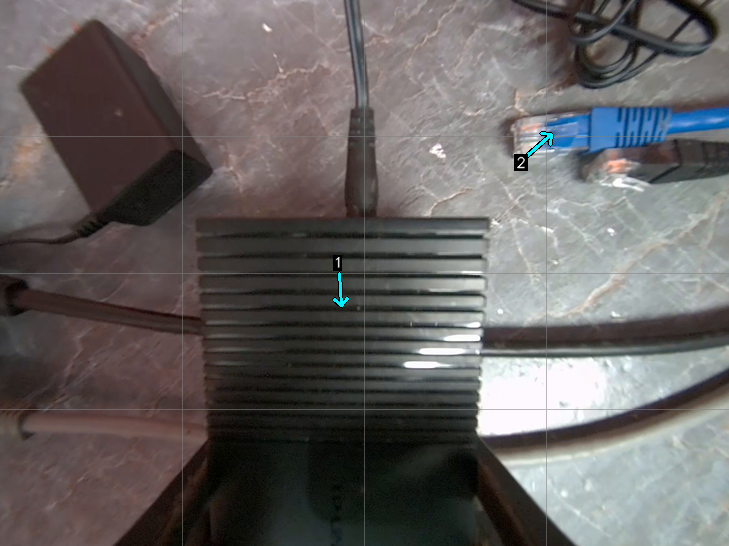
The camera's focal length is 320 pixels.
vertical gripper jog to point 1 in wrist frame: up by 51 millimeters
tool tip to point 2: 120 millimeters
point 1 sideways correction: right by 1 millimeter
